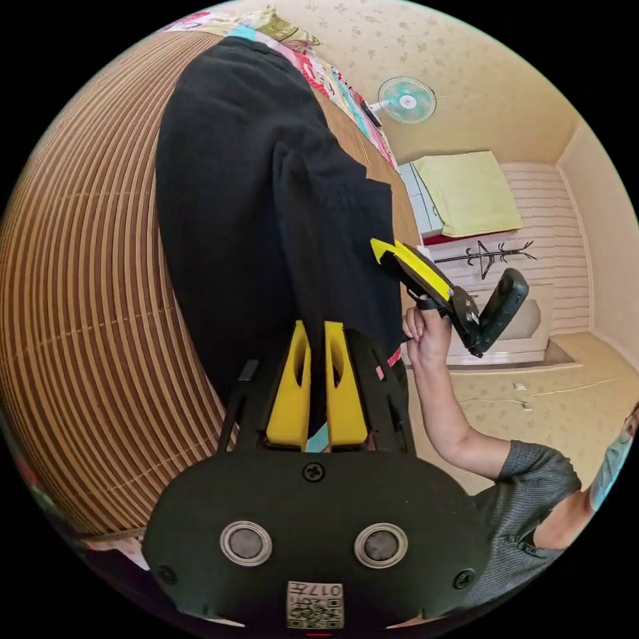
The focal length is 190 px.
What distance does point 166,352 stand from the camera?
0.119 meters

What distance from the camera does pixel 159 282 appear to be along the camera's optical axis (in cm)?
11.5

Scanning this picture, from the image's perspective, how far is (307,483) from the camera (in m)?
0.043

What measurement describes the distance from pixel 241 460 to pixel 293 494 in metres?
0.019

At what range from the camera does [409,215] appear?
3.243 ft

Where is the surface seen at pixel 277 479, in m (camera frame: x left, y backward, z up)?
(0.013, -0.044, -0.045)

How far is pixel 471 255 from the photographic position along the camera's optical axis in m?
1.904

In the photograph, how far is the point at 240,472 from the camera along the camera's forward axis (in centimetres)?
4.4

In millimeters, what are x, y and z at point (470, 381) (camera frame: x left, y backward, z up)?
(-1502, -1492, -547)

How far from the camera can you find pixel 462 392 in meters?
1.392

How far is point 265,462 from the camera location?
48 millimetres

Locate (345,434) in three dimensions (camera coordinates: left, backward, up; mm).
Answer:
(-9, -63, -40)

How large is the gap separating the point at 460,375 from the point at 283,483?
89.49 inches

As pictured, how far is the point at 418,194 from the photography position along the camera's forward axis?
70.89 inches

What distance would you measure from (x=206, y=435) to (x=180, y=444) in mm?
27

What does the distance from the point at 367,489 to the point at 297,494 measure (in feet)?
0.067
